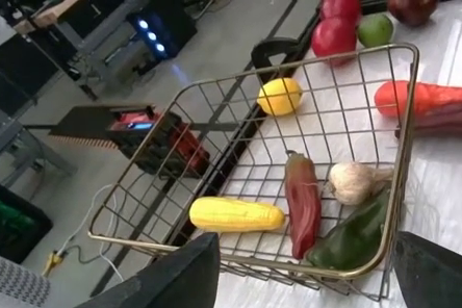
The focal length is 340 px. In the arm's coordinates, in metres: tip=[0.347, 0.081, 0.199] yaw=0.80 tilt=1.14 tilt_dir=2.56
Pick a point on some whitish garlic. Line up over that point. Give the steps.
Whitish garlic: pixel (352, 181)
Where the gripper would land: below the picture
Offset right in the picture ≈ 0.007 m
Offset up in the picture ≈ 0.171 m
Picture right, in the arm's axes = (cos(yaw), sin(yaw)) = (cos(0.80), sin(0.80)) = (0.697, 0.717)
Picture up, in the arm's axes = (-sin(yaw), cos(yaw)) = (-0.717, 0.697)
Move = offset right * picture right + offset up * picture up = 0.007 * (0.697, 0.717) + 0.171 * (-0.717, 0.697) = (-0.118, 0.124) m
Target = tip + move = (0.347, 0.081) + (-0.118, 0.124) = (0.229, 0.205) m
Length of the move = sqrt((-0.118)^2 + 0.124^2) = 0.171 m
Lined up before the move (within 0.02 m)? 0.171 >= 0.02, so no
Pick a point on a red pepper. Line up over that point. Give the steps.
Red pepper: pixel (300, 209)
Where the gripper would land: below the picture
Offset right in the picture ≈ -0.050 m
Offset up in the picture ≈ 0.159 m
Picture right, in the arm's axes = (cos(yaw), sin(yaw)) = (cos(0.80), sin(0.80)) = (0.697, 0.717)
Picture up, in the arm's axes = (-sin(yaw), cos(yaw)) = (-0.717, 0.697)
Move = offset right * picture right + offset up * picture up = -0.050 * (0.697, 0.717) + 0.159 * (-0.717, 0.697) = (-0.149, 0.075) m
Target = tip + move = (0.347, 0.081) + (-0.149, 0.075) = (0.198, 0.156) m
Length of the move = sqrt((-0.149)^2 + 0.075^2) = 0.167 m
Lined up before the move (within 0.02 m)? 0.167 >= 0.02, so no
